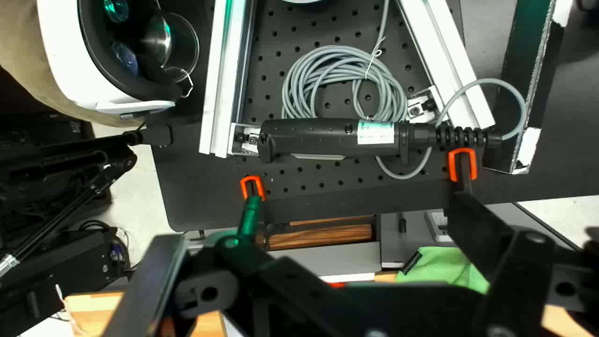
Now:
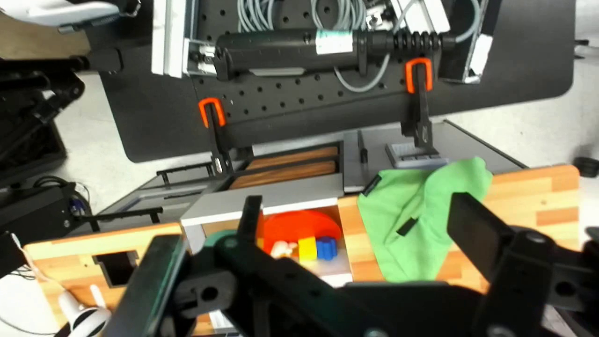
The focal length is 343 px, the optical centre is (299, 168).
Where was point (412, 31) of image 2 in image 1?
[455, 125]
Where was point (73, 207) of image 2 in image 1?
[112, 252]
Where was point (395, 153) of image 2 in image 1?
[435, 222]
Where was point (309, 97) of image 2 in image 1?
[348, 179]
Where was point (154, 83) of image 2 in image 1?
[200, 160]
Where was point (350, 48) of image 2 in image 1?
[391, 140]
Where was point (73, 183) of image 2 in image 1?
[114, 228]
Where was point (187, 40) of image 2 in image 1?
[233, 124]
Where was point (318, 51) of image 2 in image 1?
[359, 141]
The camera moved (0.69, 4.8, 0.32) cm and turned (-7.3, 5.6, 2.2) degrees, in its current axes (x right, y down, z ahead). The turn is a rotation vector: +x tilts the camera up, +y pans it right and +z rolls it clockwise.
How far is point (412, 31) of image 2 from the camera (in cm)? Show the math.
In image 1: (455, 125)
Lens distortion: small
Without the rotation = (455, 125) rotated by (7.3, -5.6, -2.2) degrees = (417, 77)
Parallax in y = 77 - 31 = 46 px
Pixels from centre = 77 - 168 = -91 px
Depth = (focal length · move down - pixels from centre · move ahead) / parallax = (343 · 4.8 - (-91) · 0.32) / 46 = (1646.4 - (-29.12)) / 46 = 1675.52 / 46 = 36.4 cm
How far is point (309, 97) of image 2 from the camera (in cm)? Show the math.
In image 1: (348, 179)
Lens distortion: small
Without the rotation = (348, 179) rotated by (7.3, -5.6, -2.2) degrees = (314, 134)
Parallax in y = 134 - 97 = 37 px
Pixels from centre = 134 - 168 = -34 px
Depth = (focal length · move down - pixels from centre · move ahead) / parallax = (343 · 4.8 - (-34) · 0.32) / 37 = (1646.4 - (-10.88)) / 37 = 1657.28 / 37 = 44.8 cm
